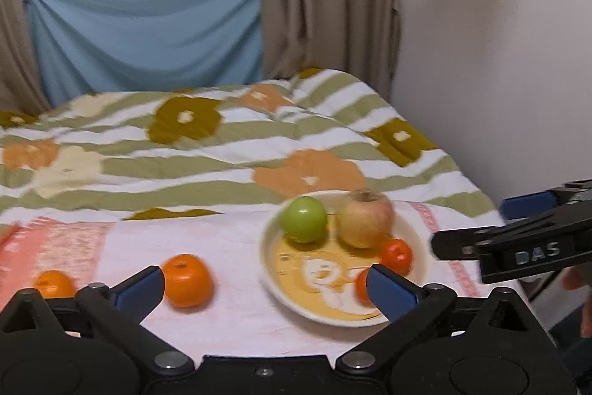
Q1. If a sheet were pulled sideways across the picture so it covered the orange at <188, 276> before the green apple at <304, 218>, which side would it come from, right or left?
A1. Left.

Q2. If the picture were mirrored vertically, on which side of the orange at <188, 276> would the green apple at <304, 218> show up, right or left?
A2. Right.

